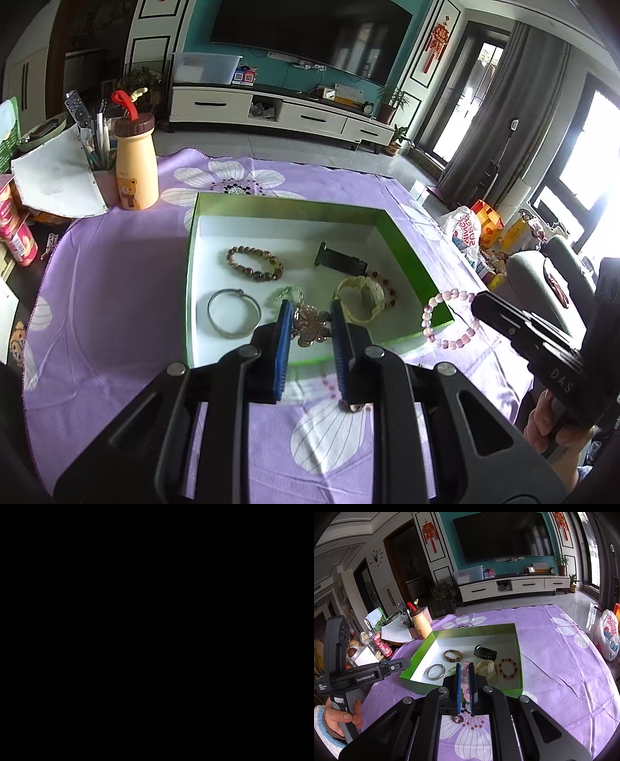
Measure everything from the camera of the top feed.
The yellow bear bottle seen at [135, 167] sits 0.8 feet from the camera.
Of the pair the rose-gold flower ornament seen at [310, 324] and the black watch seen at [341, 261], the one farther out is the black watch.
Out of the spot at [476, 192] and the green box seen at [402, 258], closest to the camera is the green box seen at [402, 258].
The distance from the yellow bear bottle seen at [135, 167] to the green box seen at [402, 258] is 1.3 feet.
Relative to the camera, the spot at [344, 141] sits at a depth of 6.9 feet.
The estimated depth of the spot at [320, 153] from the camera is 6.0 feet.
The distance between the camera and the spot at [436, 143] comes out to 8.5 feet.
